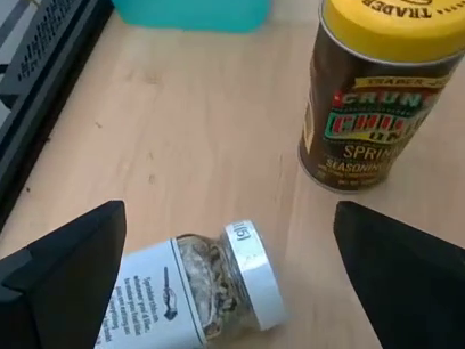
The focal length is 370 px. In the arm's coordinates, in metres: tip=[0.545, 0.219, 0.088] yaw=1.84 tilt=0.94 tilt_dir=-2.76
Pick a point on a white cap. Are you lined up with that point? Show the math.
White cap: pixel (255, 276)
Spot straight below the gripper: (239, 261)
Offset right in the picture ≈ 0.006 m
Offset up in the picture ≈ -0.006 m
Picture right, in the arm's axes = (cos(yaw), sin(yaw)) = (cos(1.84), sin(1.84)) = (-0.266, 0.964)
Picture up, in the arm's axes = (-sin(yaw), cos(yaw)) = (-0.964, -0.266)
Move = offset right × picture right + offset up × picture up = 0.006 × (-0.266, 0.964) + (-0.006) × (-0.964, -0.266) = (0.004, 0.007) m
Target = tip + move = (0.545, 0.219) + (0.004, 0.007) = (0.549, 0.226) m
Distance to move = √(0.004² + 0.007²) = 0.008 m
Lined up (within 0.02 m)? 0.008 < 0.02, so yes
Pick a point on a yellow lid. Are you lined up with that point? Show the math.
Yellow lid: pixel (408, 19)
Spot straight below the gripper: (239, 261)
Offset right in the picture ≈ 0.056 m
Offset up in the picture ≈ 0.046 m
Picture right, in the arm's axes = (cos(yaw), sin(yaw)) = (cos(1.84), sin(1.84)) = (-0.266, 0.964)
Picture up, in the arm's axes = (-sin(yaw), cos(yaw)) = (-0.964, -0.266)
Move = offset right × picture right + offset up × picture up = 0.056 × (-0.266, 0.964) + 0.046 × (-0.964, -0.266) = (-0.059, 0.042) m
Target = tip + move = (0.545, 0.219) + (-0.059, 0.042) = (0.486, 0.261) m
Distance to move = √((-0.059)² + 0.042²) = 0.072 m
Lined up (within 0.02 m)? 0.072 ≥ 0.02, so no
